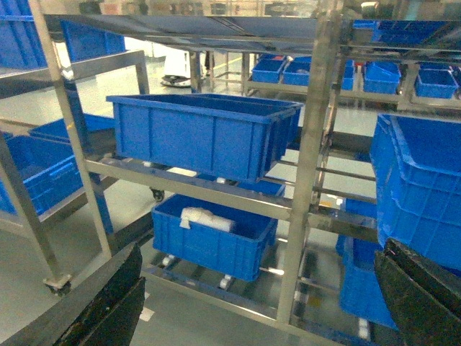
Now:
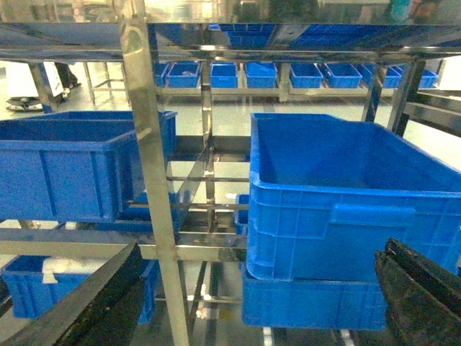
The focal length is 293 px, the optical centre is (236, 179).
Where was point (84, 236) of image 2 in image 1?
[232, 189]
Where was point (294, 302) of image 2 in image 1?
hidden
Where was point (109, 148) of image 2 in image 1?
[267, 121]
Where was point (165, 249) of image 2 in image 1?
[298, 213]
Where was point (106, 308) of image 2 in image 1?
on the gripper
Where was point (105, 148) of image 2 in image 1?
[264, 121]
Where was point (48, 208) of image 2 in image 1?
[208, 163]
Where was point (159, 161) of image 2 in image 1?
[317, 135]
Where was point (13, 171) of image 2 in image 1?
[191, 130]
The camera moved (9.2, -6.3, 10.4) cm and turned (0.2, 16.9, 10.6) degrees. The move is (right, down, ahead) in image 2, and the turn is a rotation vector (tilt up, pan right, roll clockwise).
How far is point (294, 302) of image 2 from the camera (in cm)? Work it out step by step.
In image 1: hidden, so can't triangulate
Estimated depth ≈ 81.6 cm
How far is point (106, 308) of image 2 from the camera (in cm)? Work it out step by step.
In image 1: it moves with the camera, so can't triangulate
Estimated depth ≈ 7.6 cm
